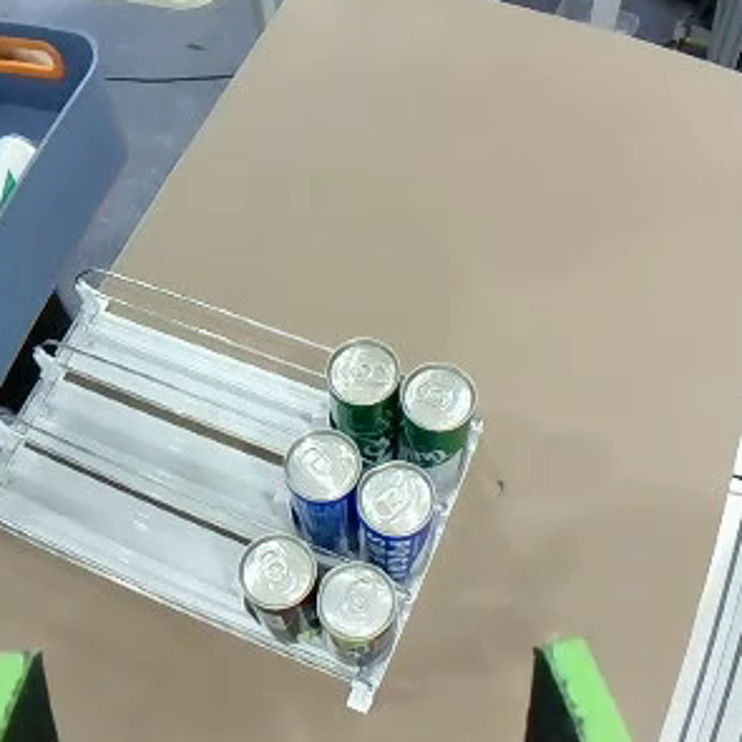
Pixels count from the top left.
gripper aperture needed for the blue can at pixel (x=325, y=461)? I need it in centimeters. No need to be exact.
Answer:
about 4 centimeters
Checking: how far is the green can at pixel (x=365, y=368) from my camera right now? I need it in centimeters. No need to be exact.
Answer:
about 62 centimeters
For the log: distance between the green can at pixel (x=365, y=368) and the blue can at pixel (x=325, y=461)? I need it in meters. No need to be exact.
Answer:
about 0.07 meters
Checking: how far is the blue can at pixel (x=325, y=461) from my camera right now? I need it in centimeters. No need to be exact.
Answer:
about 59 centimeters
